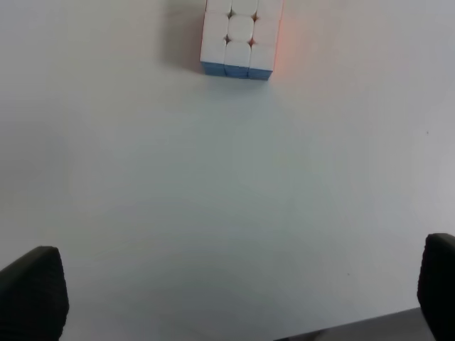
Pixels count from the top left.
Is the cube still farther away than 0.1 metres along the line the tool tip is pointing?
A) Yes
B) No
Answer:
A)
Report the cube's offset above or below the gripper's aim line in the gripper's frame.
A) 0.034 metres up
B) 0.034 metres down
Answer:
A)
